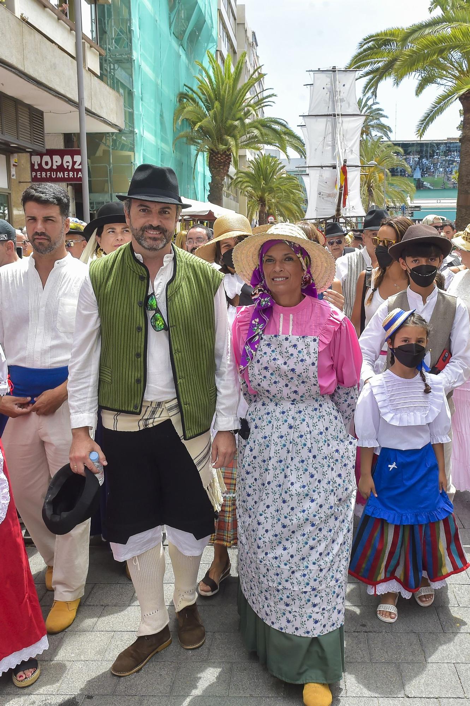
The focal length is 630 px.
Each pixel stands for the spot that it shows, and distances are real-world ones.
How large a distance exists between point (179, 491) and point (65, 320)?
45.8 inches

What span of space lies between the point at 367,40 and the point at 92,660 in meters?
17.2

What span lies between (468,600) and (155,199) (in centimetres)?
280

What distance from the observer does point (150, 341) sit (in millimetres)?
2951

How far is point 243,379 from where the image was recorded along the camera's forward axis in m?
3.09

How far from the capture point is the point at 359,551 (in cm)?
350

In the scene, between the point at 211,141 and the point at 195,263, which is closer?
the point at 195,263

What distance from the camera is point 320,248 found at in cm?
293

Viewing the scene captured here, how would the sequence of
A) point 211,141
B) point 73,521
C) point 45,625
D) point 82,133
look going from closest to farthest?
1. point 73,521
2. point 45,625
3. point 82,133
4. point 211,141

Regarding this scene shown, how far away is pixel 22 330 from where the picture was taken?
3.52 metres

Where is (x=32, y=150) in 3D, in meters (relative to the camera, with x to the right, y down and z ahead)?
(-4.24, -4.23, 13.25)

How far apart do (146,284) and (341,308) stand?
4.49 feet

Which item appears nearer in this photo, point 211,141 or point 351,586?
point 351,586

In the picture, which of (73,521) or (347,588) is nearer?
(73,521)

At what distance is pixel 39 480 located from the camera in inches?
146

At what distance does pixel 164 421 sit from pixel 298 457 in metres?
0.65

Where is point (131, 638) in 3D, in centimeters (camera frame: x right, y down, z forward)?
(-55, 150, 333)

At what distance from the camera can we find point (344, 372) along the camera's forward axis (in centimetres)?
294

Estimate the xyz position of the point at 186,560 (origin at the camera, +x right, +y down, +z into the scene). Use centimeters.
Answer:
(-25, 107, 325)

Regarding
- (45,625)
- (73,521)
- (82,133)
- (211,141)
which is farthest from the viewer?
(211,141)

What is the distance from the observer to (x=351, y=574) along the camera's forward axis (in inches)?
139

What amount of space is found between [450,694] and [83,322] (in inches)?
93.3

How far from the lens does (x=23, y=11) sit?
11.4m
